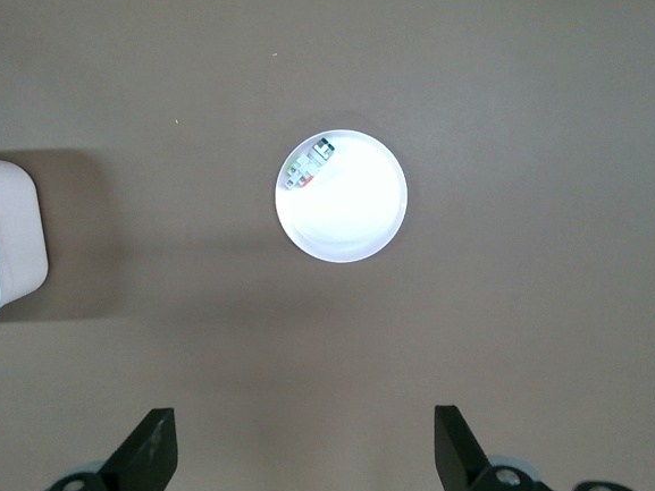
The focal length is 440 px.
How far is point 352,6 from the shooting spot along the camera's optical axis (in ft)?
1.951

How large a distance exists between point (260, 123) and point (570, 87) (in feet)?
1.405

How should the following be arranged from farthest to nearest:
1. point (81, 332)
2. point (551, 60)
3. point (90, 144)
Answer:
point (81, 332) → point (90, 144) → point (551, 60)

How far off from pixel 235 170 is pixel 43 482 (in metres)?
0.618

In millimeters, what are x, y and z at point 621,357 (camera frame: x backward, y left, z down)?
(-643, -441, 169)

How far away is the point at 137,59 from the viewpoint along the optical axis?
2.034ft

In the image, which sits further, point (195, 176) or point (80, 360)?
point (80, 360)

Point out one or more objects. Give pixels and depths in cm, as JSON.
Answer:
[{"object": "white dish", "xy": [354, 213], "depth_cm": 63.2}]

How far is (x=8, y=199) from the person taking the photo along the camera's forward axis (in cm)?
57.1

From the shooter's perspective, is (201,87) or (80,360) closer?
(201,87)

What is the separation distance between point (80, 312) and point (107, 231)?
0.137 m

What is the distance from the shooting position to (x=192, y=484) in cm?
71.3

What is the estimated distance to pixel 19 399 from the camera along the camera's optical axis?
707mm

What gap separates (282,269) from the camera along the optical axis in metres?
0.652

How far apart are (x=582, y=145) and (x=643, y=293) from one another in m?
0.235

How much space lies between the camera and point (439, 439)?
13.9cm

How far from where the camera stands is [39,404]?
706 millimetres

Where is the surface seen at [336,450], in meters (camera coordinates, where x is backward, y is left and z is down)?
(-0.690, -0.014, 0.328)
